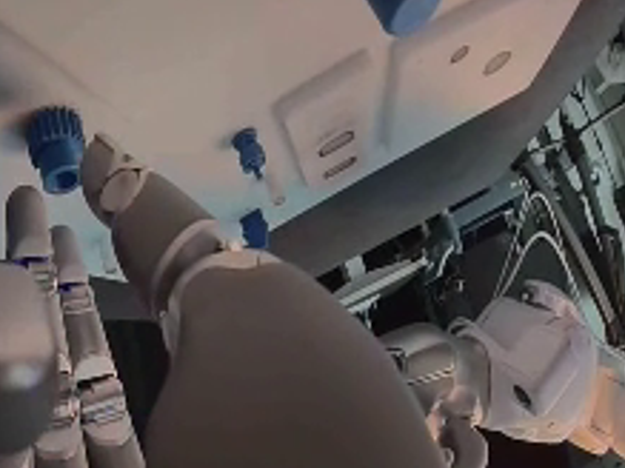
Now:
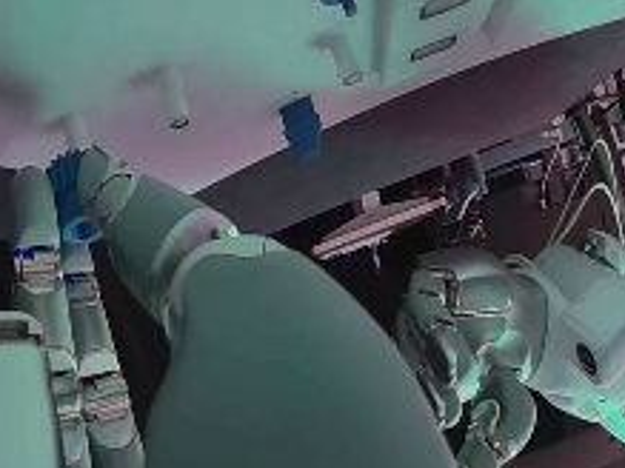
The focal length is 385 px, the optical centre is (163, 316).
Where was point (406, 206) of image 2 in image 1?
[390, 270]
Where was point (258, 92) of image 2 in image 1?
[221, 214]
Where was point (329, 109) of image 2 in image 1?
[274, 216]
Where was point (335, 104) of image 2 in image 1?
[276, 213]
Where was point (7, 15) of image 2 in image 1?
[71, 195]
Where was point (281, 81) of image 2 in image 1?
[235, 205]
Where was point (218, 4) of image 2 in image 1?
[187, 176]
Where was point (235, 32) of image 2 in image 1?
[199, 187]
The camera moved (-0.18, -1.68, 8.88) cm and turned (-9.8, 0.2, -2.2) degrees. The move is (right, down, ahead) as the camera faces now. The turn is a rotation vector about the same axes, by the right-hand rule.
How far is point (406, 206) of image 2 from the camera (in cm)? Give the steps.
In image 1: (390, 270)
Lens distortion: too large to triangulate
Estimated depth ≈ 131.5 cm
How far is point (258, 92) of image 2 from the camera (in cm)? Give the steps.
In image 1: (221, 214)
Lens distortion: too large to triangulate
Estimated depth ≈ 17.4 cm
